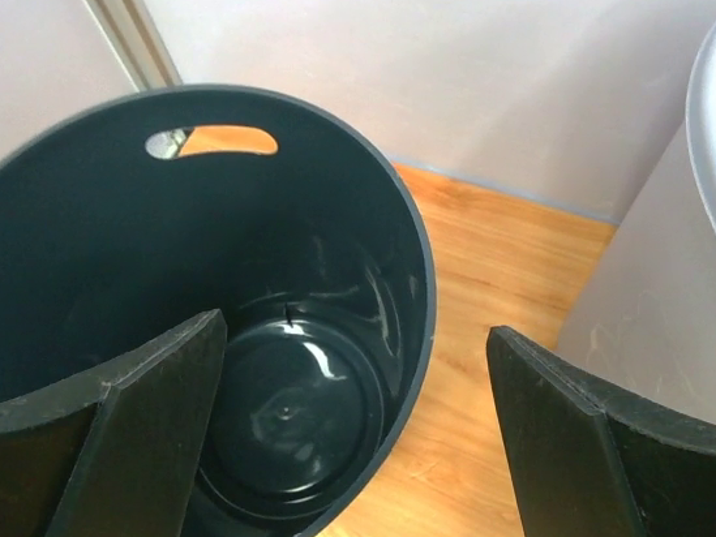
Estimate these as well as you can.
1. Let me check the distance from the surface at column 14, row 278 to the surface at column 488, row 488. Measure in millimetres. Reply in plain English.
The 3D distance between the surface at column 14, row 278 and the surface at column 488, row 488 comes to 322 millimetres.
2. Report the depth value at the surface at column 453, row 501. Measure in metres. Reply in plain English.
From the viewpoint of this photo, the surface at column 453, row 501 is 0.362 metres away.
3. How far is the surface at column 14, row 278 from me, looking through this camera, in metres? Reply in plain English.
The surface at column 14, row 278 lies at roughly 0.224 metres from the camera.
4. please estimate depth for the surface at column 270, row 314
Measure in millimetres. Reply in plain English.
The camera is separated from the surface at column 270, row 314 by 402 millimetres.
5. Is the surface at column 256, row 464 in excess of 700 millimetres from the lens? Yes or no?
no
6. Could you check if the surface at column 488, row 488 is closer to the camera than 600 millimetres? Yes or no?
yes
